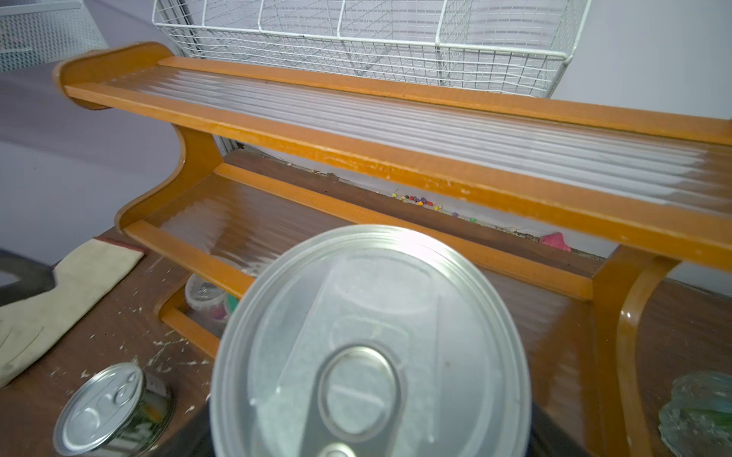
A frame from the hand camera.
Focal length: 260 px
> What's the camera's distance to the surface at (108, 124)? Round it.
Its depth is about 21 in.
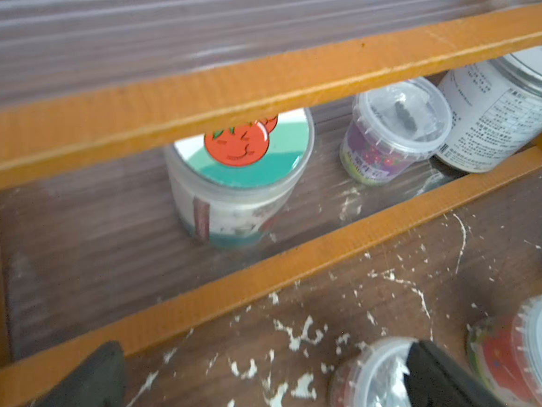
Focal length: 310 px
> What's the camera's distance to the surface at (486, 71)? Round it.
Its depth is about 9 in.
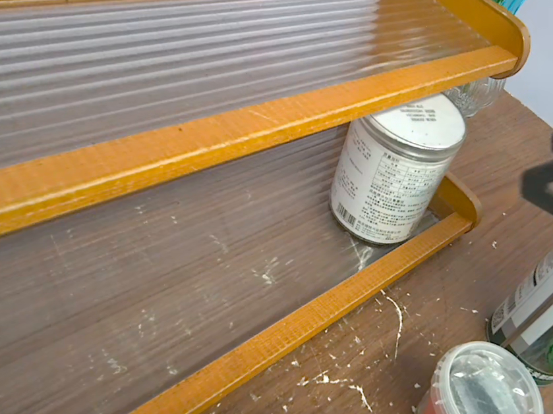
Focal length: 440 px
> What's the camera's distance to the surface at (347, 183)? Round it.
Its depth is about 14 in.
